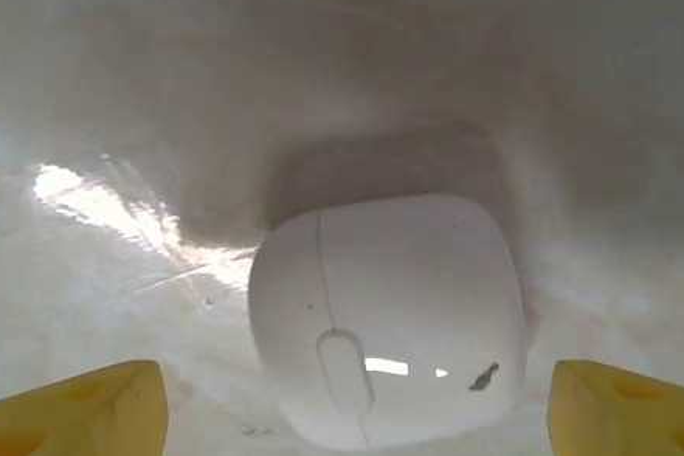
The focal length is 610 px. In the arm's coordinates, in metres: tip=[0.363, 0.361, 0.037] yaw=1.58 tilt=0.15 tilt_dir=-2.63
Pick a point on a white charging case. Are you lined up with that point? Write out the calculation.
White charging case: at (386, 304)
Going straight down, the gripper lands at: (359, 371)
Offset right in the picture ≈ 0.004 m
Offset up in the picture ≈ 0.013 m
Picture right, in the arm's axes = (cos(yaw), sin(yaw)) = (cos(1.58), sin(1.58)) = (-0.009, 1.000)
Picture up, in the arm's axes = (-sin(yaw), cos(yaw)) = (-1.000, -0.009)
Move = offset right × picture right + offset up × picture up = 0.004 × (-0.009, 1.000) + 0.013 × (-1.000, -0.009) = (-0.013, 0.004) m
Target = tip + move = (0.363, 0.361) + (-0.013, 0.004) = (0.350, 0.365) m
Distance to move = √((-0.013)² + 0.004²) = 0.014 m
Lined up (within 0.02 m)? 0.014 < 0.02, so yes
